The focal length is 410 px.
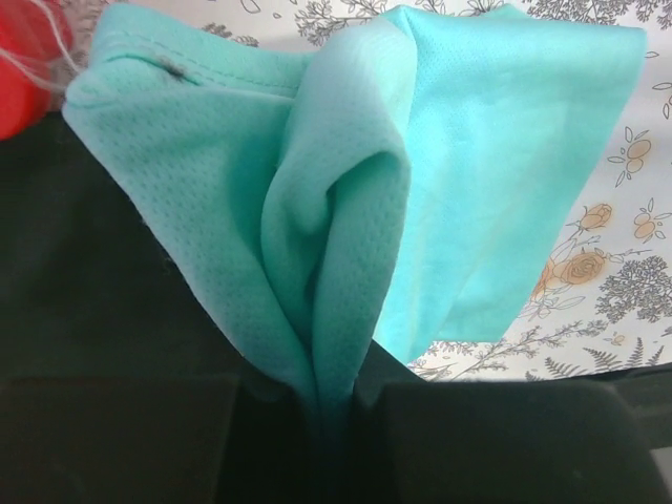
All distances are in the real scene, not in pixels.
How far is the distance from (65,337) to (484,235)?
0.847ft

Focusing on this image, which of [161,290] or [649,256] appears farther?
[649,256]

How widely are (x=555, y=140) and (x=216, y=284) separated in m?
0.189

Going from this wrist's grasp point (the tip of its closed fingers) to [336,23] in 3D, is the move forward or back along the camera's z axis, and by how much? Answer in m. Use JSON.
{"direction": "forward", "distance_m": 0.035}

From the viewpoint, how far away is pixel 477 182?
0.653 ft

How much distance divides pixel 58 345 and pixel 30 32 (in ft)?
0.595

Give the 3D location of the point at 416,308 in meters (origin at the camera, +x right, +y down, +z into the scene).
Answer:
(0.050, 0.029, 0.232)

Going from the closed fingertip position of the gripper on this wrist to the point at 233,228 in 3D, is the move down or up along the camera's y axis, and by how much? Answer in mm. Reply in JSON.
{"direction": "up", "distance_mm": 24}

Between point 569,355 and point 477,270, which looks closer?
point 477,270

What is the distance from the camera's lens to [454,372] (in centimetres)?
32.3

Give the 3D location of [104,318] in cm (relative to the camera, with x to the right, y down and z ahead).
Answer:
(-13.8, 3.9, 25.2)

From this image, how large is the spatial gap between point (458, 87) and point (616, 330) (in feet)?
0.839

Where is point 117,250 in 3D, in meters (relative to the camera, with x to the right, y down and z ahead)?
(-0.118, -0.003, 0.229)

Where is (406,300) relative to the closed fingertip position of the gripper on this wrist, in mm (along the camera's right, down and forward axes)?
(44, 6, 75)

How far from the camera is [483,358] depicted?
1.039 ft

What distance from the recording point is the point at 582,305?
0.294 meters

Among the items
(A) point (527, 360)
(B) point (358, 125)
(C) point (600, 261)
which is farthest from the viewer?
(A) point (527, 360)

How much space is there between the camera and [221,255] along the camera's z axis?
0.083m

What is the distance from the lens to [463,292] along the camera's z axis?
24.0 cm

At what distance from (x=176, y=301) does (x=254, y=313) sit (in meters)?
0.186

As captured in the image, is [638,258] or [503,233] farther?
[638,258]

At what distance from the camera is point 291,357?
86 millimetres

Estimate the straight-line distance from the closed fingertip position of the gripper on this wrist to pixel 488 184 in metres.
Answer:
0.110

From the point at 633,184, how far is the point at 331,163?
247 millimetres

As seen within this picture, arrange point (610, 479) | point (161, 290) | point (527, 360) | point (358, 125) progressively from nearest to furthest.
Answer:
point (610, 479), point (358, 125), point (161, 290), point (527, 360)

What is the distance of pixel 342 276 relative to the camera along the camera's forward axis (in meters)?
0.077

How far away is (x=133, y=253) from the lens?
0.231m
